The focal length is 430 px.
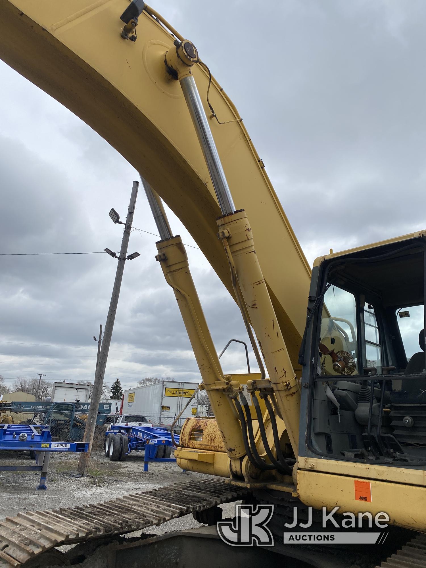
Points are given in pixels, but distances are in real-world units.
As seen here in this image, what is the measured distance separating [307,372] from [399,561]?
1.31 m

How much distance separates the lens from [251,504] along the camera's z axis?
14.8 feet

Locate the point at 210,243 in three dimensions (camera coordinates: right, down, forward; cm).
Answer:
(-2, -37, 400)

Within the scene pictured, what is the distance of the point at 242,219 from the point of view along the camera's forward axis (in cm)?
338

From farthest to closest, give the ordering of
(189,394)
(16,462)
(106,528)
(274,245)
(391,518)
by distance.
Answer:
1. (189,394)
2. (16,462)
3. (274,245)
4. (106,528)
5. (391,518)

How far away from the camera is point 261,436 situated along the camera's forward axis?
12.4ft

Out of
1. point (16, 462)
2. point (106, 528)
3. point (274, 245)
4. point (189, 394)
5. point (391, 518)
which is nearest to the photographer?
point (391, 518)

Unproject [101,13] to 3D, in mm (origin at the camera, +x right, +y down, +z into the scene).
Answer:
(-768, -1866, 2992)

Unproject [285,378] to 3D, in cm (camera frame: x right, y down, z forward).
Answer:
(57, 74, 338)

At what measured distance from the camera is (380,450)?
3.26 metres

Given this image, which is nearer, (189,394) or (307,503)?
(307,503)

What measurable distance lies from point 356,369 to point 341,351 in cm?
21

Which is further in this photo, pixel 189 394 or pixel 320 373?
pixel 189 394

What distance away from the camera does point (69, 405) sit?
56.1 feet

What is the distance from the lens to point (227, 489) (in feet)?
15.1

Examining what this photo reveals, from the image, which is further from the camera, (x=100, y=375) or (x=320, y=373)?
(x=100, y=375)

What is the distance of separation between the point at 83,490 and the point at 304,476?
7554mm

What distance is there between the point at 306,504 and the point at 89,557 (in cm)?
173

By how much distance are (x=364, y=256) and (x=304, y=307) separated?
0.94m

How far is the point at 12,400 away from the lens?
1471 inches

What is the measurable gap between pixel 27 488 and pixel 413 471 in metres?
8.79

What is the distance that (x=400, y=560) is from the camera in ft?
8.60

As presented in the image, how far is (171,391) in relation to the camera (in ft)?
66.4
